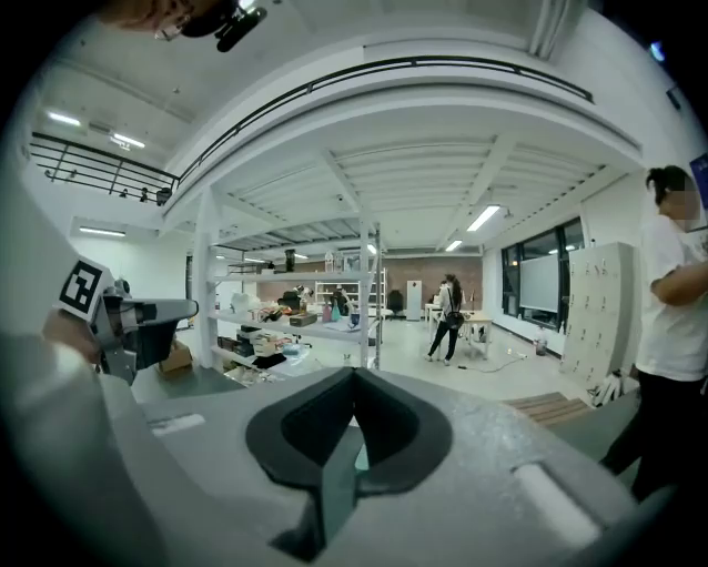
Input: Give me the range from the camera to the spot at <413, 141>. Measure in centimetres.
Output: 143.0cm
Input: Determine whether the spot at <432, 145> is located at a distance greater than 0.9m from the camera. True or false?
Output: true
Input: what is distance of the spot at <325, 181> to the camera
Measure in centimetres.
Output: 222.5cm
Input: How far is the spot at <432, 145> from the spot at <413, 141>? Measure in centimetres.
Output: 22.9cm
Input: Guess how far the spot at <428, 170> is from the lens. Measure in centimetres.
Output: 188.3cm
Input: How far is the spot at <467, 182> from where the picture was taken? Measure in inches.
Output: 78.3in
